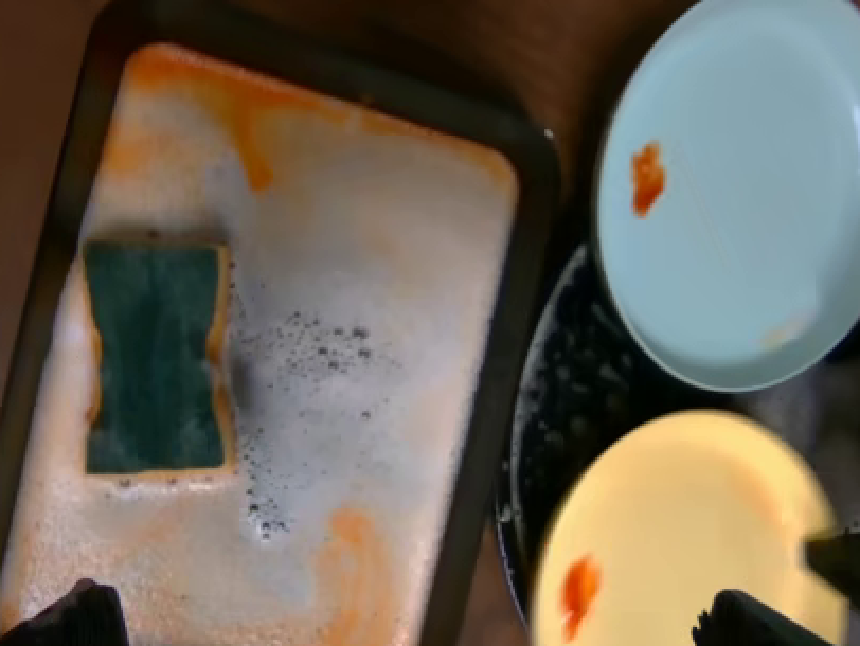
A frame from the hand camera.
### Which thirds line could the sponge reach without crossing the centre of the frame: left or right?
Left.

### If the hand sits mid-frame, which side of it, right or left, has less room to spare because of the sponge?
Left.

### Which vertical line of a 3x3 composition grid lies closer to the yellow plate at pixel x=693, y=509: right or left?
Right.

